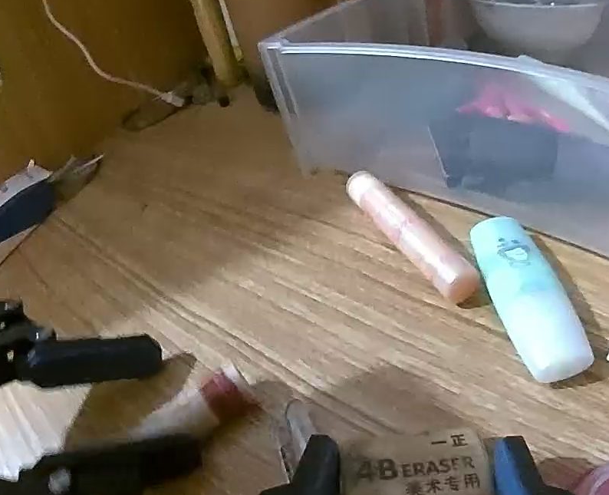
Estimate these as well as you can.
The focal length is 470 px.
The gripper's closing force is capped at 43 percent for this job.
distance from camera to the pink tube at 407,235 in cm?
18.0
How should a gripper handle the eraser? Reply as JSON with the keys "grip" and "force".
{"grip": "close on two opposite sides", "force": "gentle to moderate, so the soft block isn't dented"}
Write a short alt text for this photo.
Small tubes and an eraser lie on a wooden table in front of a see-through plastic container.
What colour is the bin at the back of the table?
Clear, slightly greyish
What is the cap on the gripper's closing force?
43 percent
